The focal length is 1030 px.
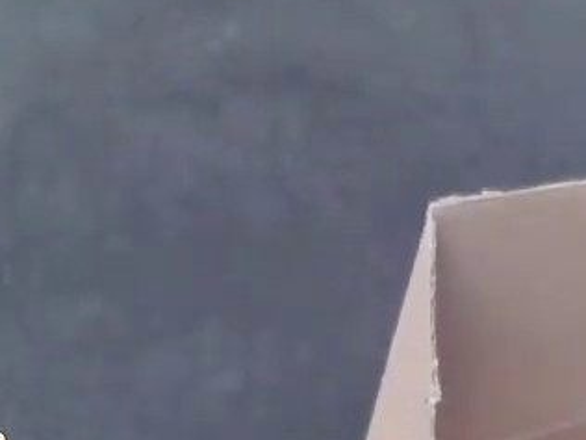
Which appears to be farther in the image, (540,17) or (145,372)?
(540,17)

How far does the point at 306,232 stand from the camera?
577 millimetres

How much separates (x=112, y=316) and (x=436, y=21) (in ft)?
1.300

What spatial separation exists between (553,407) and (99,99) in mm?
384

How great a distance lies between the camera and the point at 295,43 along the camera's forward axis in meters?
0.727

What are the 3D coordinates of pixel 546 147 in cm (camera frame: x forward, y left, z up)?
(67.7, -17.0, 5.0)

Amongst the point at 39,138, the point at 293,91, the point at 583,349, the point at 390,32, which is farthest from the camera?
the point at 390,32

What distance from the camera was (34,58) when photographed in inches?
26.47

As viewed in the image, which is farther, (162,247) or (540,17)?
(540,17)

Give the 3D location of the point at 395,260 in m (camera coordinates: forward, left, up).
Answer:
(0.571, -0.057, -0.023)

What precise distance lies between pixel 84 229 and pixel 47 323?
72 mm

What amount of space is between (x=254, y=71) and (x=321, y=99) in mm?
52

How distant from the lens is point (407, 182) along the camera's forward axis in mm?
625

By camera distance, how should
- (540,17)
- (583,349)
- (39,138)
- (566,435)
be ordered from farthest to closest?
(540,17)
(39,138)
(566,435)
(583,349)

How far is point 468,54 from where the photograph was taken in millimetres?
754

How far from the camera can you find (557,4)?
2.774 ft

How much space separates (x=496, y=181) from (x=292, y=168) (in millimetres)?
131

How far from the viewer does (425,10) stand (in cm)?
79.6

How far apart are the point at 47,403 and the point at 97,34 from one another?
325 millimetres

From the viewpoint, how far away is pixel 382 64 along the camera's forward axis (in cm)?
72.4

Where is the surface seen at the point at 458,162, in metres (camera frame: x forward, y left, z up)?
(0.650, -0.106, 0.037)

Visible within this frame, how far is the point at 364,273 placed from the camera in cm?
56.0

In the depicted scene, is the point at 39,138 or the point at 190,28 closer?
the point at 39,138
